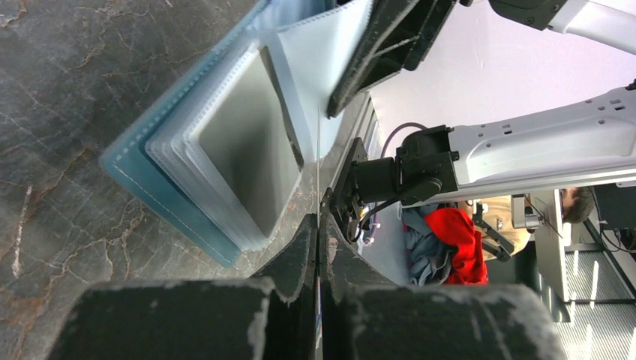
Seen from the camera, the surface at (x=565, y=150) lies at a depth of 362 millimeters.
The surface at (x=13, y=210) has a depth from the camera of 117 millimeters.
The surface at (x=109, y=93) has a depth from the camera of 158 millimeters.
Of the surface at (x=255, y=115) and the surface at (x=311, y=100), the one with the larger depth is the surface at (x=311, y=100).
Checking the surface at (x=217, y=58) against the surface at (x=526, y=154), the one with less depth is the surface at (x=217, y=58).
